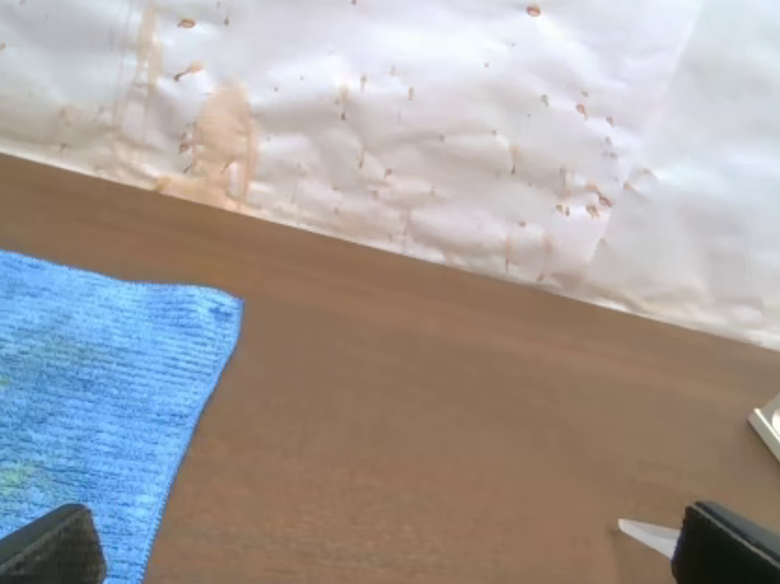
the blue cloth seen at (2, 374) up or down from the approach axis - down
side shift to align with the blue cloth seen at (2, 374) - 221 mm to the left
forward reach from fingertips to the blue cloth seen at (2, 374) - 202 mm
